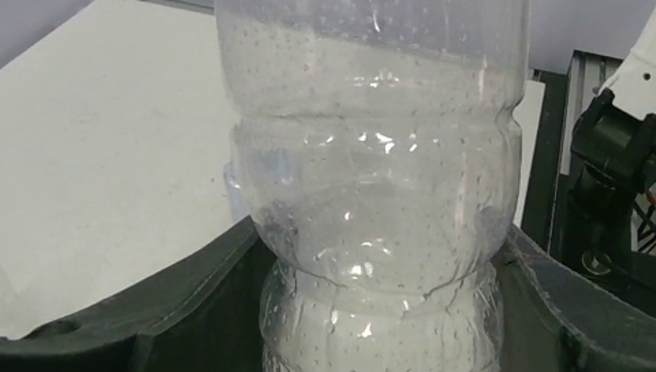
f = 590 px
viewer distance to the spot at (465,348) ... 3.9 inches.
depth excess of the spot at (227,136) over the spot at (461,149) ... 25.0 inches.
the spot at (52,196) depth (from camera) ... 26.2 inches.
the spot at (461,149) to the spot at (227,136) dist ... 25.7 inches.
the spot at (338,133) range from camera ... 3.6 inches.
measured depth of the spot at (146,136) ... 28.8 inches.
